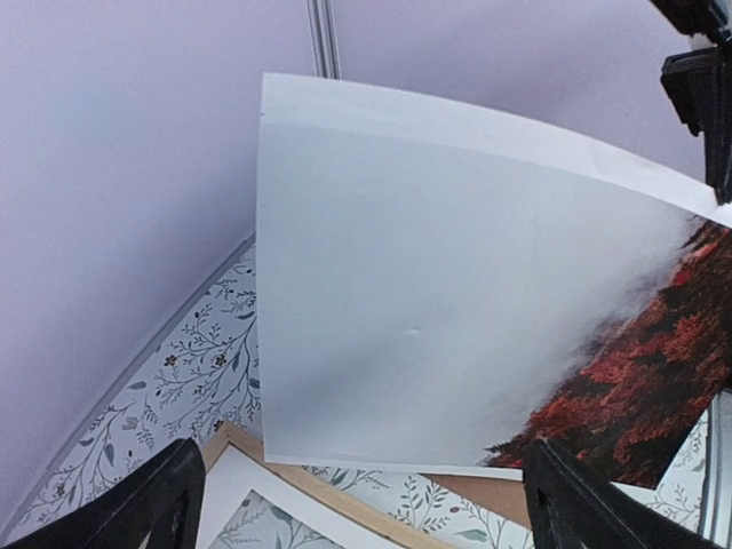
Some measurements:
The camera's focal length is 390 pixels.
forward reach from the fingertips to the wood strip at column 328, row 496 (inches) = 5.5
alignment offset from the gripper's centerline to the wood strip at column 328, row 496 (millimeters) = 33 to the left, 250 down
